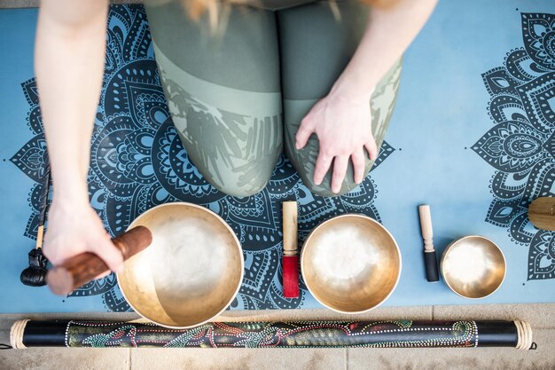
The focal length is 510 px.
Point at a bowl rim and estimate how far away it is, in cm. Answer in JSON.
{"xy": [236, 243], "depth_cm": 102.4}
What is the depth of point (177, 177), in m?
1.09
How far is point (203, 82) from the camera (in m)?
0.87
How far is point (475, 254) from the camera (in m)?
1.09
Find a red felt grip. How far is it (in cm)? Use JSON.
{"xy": [291, 276], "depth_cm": 105.3}
